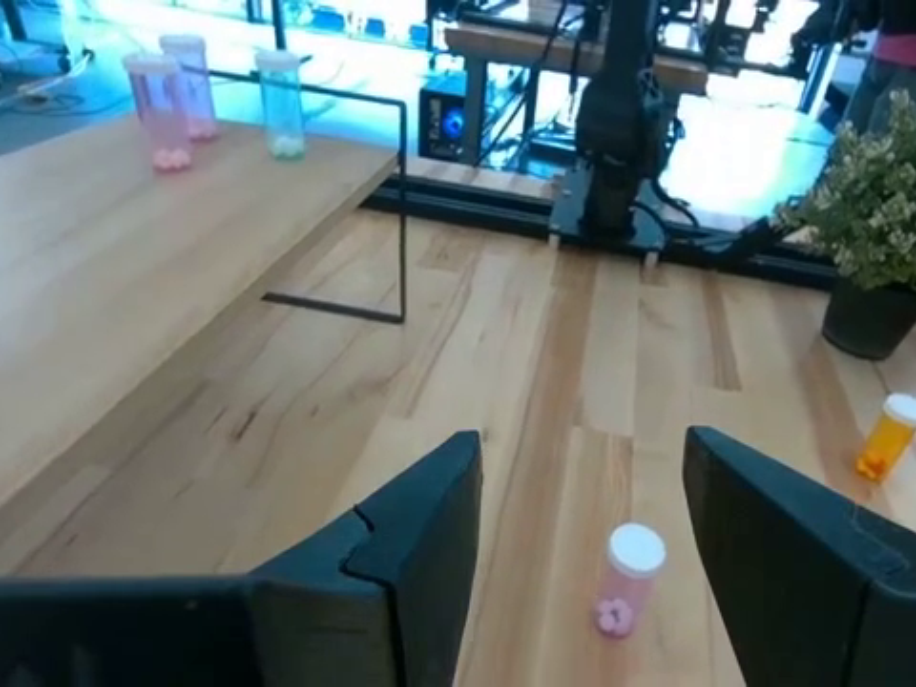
If the image is turned a quarter turn counterclockwise, does the small pink bottle at pixel [636, 544] end up higher or lower than the orange bottle at pixel [903, 416]?
Answer:
lower
If the small pink bottle at pixel [636, 544] and the orange bottle at pixel [903, 416] were packed in a box in reverse order from how the photo shows them, which side would the orange bottle at pixel [903, 416] be on, right or left?
Answer:
left
